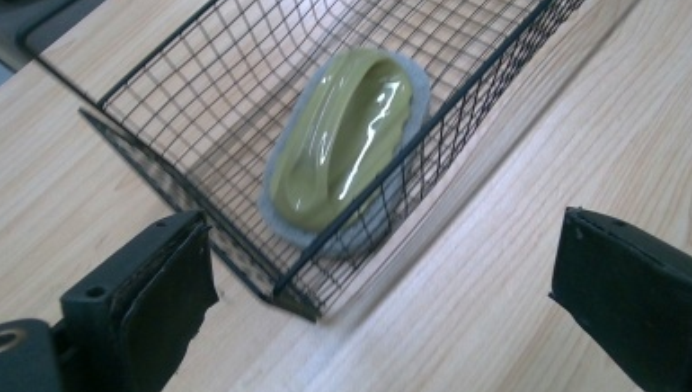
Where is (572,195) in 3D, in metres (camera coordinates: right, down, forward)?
(0.124, 0.000, 0.214)

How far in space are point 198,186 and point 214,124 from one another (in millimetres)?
47

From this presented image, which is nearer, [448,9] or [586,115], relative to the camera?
[586,115]

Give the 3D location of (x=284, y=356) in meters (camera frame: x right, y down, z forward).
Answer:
(-0.033, 0.086, 0.206)

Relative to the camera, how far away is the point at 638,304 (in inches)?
2.80

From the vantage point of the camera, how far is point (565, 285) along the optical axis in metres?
0.089

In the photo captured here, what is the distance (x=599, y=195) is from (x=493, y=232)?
0.060m

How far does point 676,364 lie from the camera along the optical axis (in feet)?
0.214

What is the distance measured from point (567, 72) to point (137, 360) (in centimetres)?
27.0

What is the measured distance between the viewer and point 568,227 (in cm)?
8.6

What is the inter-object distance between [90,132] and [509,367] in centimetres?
32.6

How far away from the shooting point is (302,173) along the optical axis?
0.630 ft

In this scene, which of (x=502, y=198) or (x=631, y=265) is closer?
(x=631, y=265)

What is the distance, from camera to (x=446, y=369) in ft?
0.626

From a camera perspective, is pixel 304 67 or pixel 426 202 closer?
pixel 426 202

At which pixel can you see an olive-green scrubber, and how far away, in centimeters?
(349, 135), 20.6 centimeters

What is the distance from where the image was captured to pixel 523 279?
0.201 metres

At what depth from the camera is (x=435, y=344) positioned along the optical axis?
196 mm
